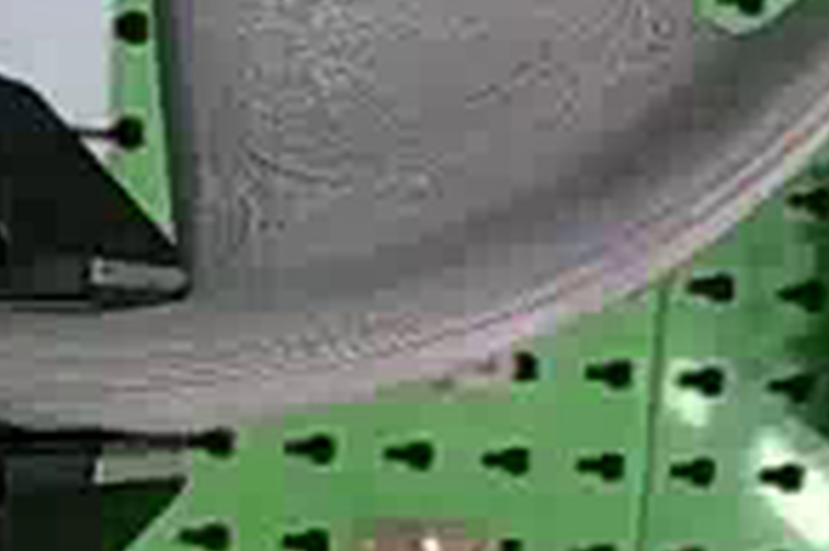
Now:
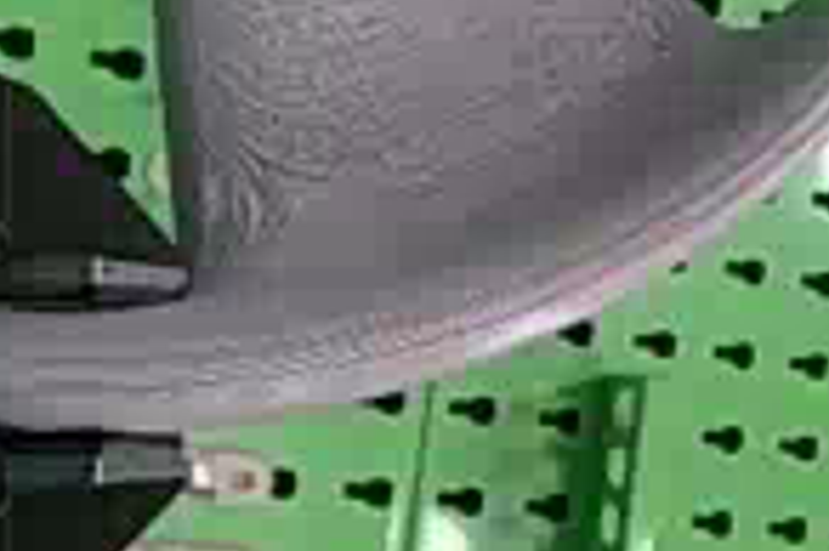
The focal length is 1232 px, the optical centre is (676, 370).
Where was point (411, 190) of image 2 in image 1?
moved
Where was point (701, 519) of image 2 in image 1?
out of view
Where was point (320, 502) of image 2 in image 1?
hidden
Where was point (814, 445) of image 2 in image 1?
out of view
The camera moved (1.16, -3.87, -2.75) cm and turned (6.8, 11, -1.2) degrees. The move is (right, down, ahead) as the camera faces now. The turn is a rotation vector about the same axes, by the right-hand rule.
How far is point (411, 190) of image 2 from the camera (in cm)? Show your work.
Match in image 1: it moved, so can't triangulate
Estimated depth: about 14.8 cm
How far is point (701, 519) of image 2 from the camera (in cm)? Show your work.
Match in image 1: out of view, so can't triangulate
Estimated depth: about 73.0 cm
